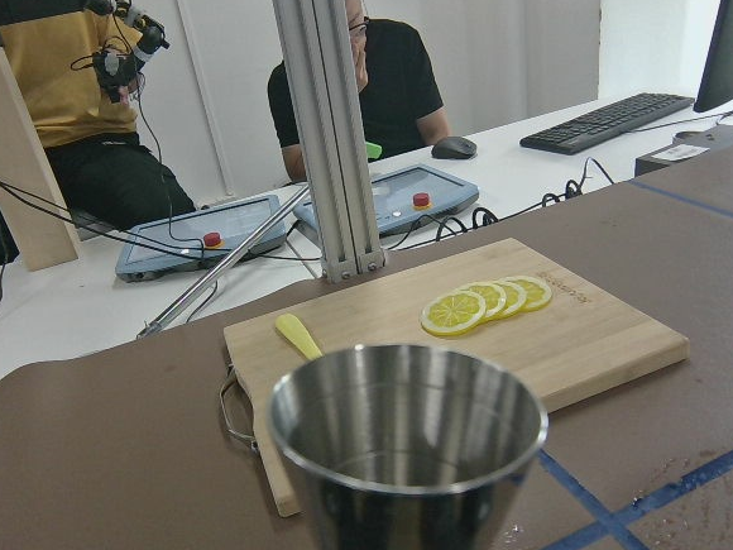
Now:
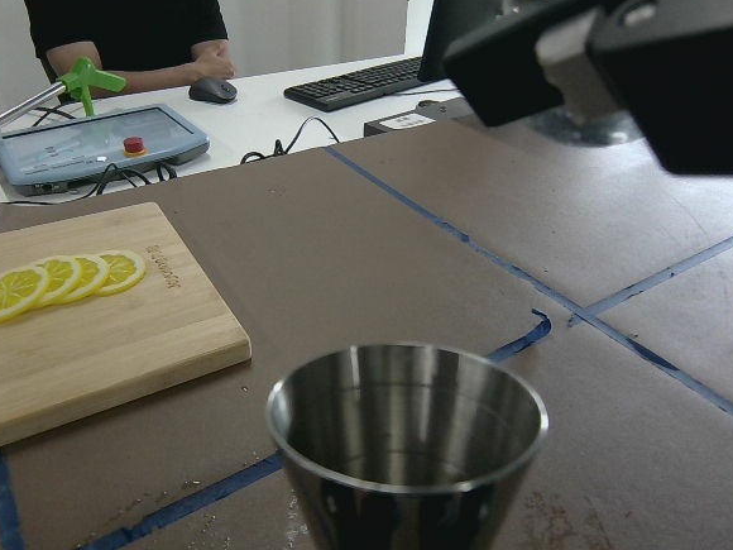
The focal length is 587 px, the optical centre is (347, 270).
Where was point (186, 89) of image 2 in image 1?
[428, 149]
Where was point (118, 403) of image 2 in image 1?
[594, 393]
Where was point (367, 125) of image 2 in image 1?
[639, 160]
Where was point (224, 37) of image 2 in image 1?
[441, 105]
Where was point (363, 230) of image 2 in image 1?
[719, 248]
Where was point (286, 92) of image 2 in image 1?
[522, 142]
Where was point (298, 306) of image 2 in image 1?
[702, 314]
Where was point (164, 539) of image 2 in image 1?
[712, 493]
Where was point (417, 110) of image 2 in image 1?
[680, 141]
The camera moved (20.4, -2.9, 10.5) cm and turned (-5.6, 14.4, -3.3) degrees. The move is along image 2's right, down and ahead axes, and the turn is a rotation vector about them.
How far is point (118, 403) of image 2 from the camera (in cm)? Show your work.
Match in image 1: (594, 393)
Lens distortion: small
Without the rotation = (594, 393) rotated by (5.6, -14.4, 3.3) degrees = (426, 337)
Shift in x = 426 - 118 = 308 px
Pixels from centre = 426 - 347 = 79 px
Depth = (focal length * move right - pixels from centre * move ahead) / shift = (587 * 20.4 - 79 * 10.5) / 308 = (11974.8 - 829.5) / 308 = 11145.3 / 308 = 36.2 cm
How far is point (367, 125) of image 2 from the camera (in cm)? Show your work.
Match in image 1: (639, 160)
Lens distortion: small
Without the rotation = (639, 160) rotated by (5.6, -14.4, 3.3) degrees = (483, 123)
Shift in x = 483 - 367 = 116 px
Pixels from centre = 483 - 347 = 136 px
Depth = (focal length * move right - pixels from centre * move ahead) / shift = (587 * 20.4 - 136 * 10.5) / 116 = (11974.8 - 1428) / 116 = 10546.8 / 116 = 90.9 cm
